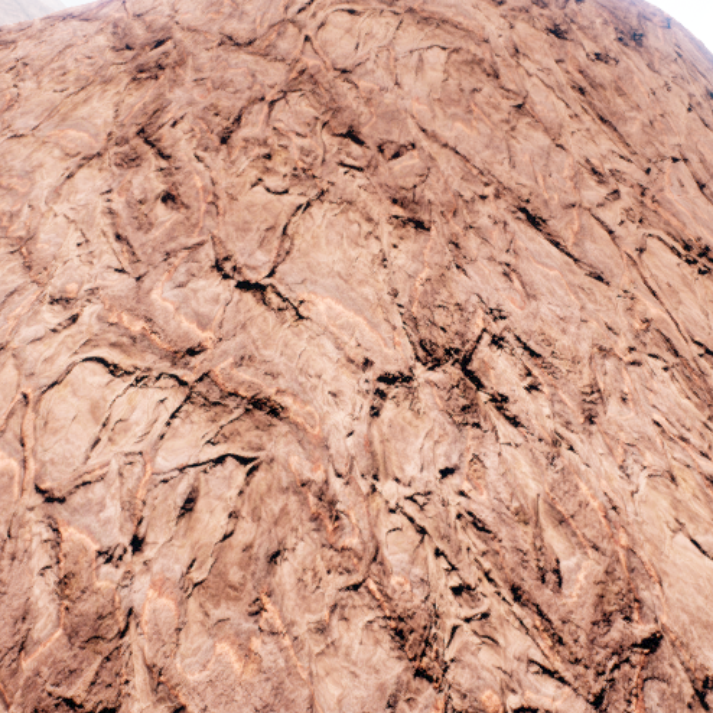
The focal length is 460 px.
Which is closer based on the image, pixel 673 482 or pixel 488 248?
pixel 673 482

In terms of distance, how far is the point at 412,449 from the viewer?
8.74 ft

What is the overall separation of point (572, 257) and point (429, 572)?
2.53 metres

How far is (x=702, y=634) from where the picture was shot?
224 centimetres

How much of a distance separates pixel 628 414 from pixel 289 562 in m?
2.23

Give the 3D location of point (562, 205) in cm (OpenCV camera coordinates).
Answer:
(169, -123, 370)

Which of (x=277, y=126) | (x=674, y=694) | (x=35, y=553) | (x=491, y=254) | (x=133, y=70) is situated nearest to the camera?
(x=674, y=694)

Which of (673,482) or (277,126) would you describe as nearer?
(673,482)

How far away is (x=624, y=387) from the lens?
9.71 ft

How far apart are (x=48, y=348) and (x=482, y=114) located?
3936mm

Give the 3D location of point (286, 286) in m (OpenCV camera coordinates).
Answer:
(-0.48, -0.49, 3.27)

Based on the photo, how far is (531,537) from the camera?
2403 millimetres

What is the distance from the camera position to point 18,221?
3852mm

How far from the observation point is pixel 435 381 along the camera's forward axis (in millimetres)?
2887

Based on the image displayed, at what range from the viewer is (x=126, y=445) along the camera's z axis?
106 inches

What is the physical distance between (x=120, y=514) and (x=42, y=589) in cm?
44

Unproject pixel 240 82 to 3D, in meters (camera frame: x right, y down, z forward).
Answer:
(-1.12, -2.66, 4.57)

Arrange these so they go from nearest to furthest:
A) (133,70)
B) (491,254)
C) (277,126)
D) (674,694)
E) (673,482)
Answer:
(674,694) → (673,482) → (491,254) → (277,126) → (133,70)

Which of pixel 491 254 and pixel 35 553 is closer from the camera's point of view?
pixel 35 553

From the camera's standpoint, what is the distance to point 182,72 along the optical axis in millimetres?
4886

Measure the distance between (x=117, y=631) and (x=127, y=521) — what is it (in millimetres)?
501

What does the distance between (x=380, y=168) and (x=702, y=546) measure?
3421 mm

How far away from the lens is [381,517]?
2462 millimetres
